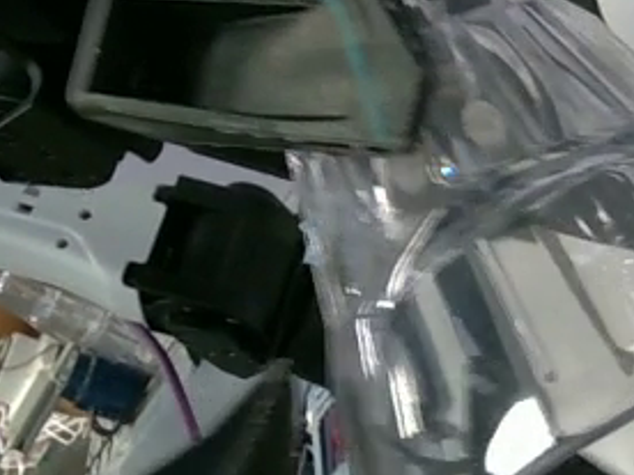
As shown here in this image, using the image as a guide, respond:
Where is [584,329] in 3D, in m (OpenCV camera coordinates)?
(0.029, 0.010, 0.096)

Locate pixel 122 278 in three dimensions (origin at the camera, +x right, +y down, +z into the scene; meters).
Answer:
(-0.094, 0.020, 0.447)

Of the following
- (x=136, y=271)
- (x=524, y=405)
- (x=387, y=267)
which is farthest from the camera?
(x=136, y=271)

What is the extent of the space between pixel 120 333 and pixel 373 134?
0.839 metres

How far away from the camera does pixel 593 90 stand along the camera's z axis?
0.117 m

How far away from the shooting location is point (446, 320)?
10.7cm

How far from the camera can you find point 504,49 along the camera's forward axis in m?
0.125

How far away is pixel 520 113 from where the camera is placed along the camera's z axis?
115 mm

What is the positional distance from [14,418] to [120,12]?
1409 millimetres

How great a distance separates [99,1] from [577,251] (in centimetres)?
11.0

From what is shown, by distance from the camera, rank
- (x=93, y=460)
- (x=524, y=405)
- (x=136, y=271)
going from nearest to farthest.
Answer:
(x=524, y=405)
(x=136, y=271)
(x=93, y=460)

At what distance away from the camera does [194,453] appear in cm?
10.5

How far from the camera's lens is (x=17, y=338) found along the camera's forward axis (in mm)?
1477

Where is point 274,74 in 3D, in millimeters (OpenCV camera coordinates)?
(-7, -26, 148)

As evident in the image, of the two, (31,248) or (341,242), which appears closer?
(341,242)

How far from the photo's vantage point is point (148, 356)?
94.9cm

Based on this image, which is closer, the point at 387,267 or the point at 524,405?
the point at 524,405

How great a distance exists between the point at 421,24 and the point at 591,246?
50mm

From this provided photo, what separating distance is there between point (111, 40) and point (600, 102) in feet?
0.317

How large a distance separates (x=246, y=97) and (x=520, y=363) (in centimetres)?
7.4

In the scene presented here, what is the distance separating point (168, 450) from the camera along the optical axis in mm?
820

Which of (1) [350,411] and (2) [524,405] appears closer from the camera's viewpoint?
(2) [524,405]

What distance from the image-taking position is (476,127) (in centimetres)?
11.6
